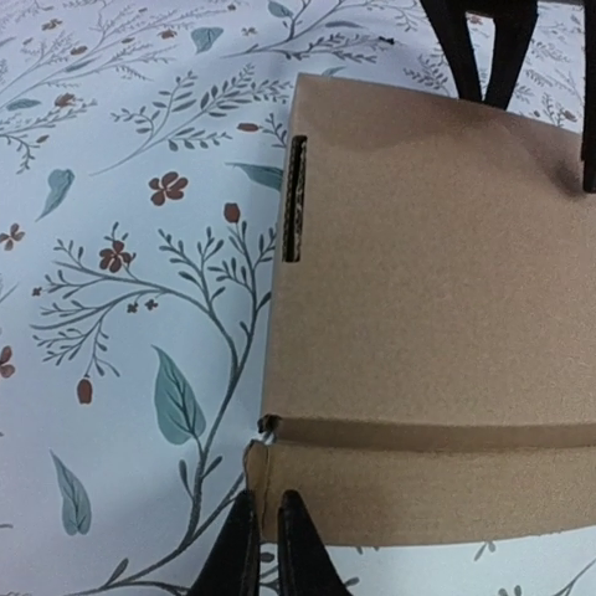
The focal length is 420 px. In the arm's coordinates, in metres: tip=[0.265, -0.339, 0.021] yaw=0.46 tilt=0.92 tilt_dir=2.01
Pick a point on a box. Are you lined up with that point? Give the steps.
Box: pixel (466, 378)
Going straight down, the gripper lands at: (267, 508)
Gap right in the image ≈ 0.050 m
Gap up in the image ≈ 0.031 m
Image right, in the arm's axes = (cos(yaw), sin(yaw)) = (cos(0.46), sin(0.46)) = (0.896, 0.444)
Image up, in the arm's axes = (-sin(yaw), cos(yaw)) = (-0.444, 0.896)
Move = gap right × image right + gap up × image up = 0.050 × (0.896, 0.444) + 0.031 × (-0.444, 0.896) = (0.031, 0.050) m
Goal = tip + move = (0.265, -0.339) + (0.031, 0.050) = (0.296, -0.289) m
Distance to move = √(0.031² + 0.050²) = 0.059 m
Lined up (within 0.02 m)? 0.059 ≥ 0.02, so no
